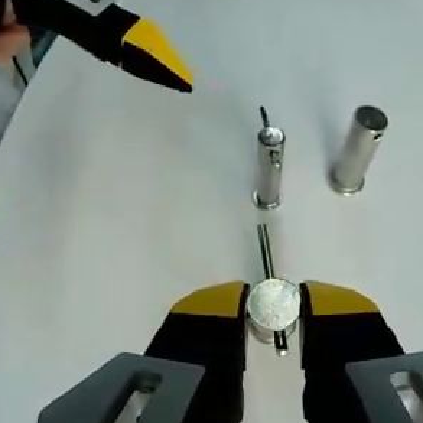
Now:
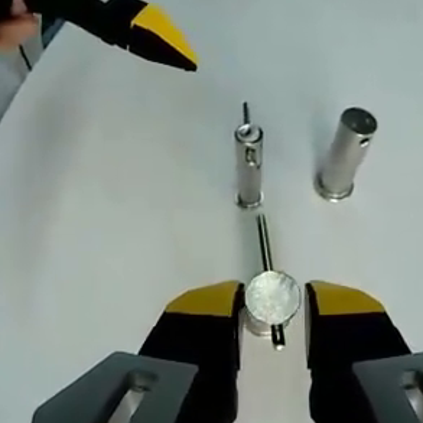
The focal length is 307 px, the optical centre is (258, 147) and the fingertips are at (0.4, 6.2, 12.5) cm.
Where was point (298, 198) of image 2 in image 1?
[311, 194]
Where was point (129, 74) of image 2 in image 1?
[128, 85]
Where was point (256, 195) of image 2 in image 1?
[274, 195]
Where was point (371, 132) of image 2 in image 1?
[383, 128]
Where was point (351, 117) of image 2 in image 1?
[364, 115]
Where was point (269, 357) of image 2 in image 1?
[276, 361]
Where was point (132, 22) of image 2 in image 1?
[122, 39]
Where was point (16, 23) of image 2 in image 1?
[9, 34]
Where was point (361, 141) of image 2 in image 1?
[375, 137]
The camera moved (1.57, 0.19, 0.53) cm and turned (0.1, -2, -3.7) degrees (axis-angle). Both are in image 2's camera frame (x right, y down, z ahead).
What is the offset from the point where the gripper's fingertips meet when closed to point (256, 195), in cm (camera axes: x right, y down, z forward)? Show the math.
Same point in image 1: (274, 195)
Lens distortion: small
Without the rotation = (274, 195) rotated by (-0.1, 2, 3.7) degrees = (282, 197)
Shift in x = 282 − 256 = 26 px
Pixels from centre = 282 − 258 = 24 px
Depth = (focal length × move right − pixels from centre × move ahead) ÷ shift = (307 × 1.57 − 24 × 0.53) ÷ 26 = (481.99 − 12.72) ÷ 26 = 469.27 ÷ 26 = 18.0 cm
Right of the camera = (x − centre x) × depth ÷ focal length = (256 − 258) × 18.0 ÷ 307 = -0.1 cm
Down from the camera = (y − centre y) × depth ÷ focal length = (195 − 147) × 18.0 ÷ 307 = 2.8 cm
From the fingertips = (right, down, depth) − fingertips = (-0.1, 2.8, 18.0) − (0.4, 6.2, 12.5) = (-0.5, -3.4, 5.5) cm
If I closed now, would that point be between the fingertips? no
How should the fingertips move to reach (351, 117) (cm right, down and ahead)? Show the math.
Same point in image 1: (364, 115)
Lens distortion: small
Without the rotation = (364, 115) rotated by (-0.1, 2, 3.7) degrees = (378, 122)
Shift in x = 378 − 351 = 27 px
Pixels from centre = 378 − 258 = 120 px
Depth = (focal length × move right − pixels from centre × move ahead) ÷ shift = (307 × 1.57 − 120 × 0.53) ÷ 27 = (481.99 − 63.6) ÷ 27 = 418.39 ÷ 27 = 15.5 cm
Right of the camera ≈ 4.9 cm
Down from the camera ≈ -1.5 cm
From the fingertips = (right, down, depth) − fingertips = (4.9, -1.5, 15.5) − (0.4, 6.2, 12.5) = (4.5, -7.7, 3.0) cm
If I closed now, would that point be between the fingertips? no
